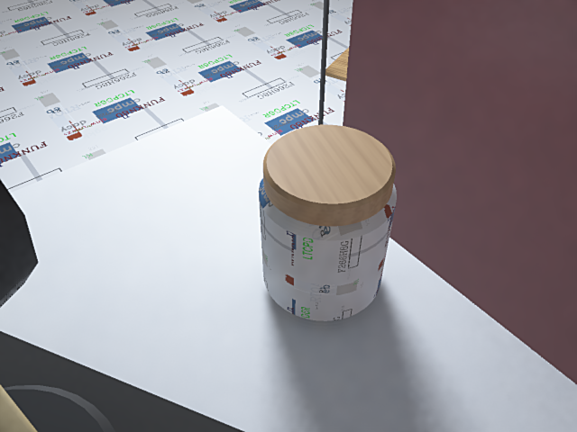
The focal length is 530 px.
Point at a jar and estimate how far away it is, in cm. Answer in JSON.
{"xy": [325, 220], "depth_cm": 25.2}
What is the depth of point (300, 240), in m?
0.262
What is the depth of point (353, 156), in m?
0.272
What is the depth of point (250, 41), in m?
1.926
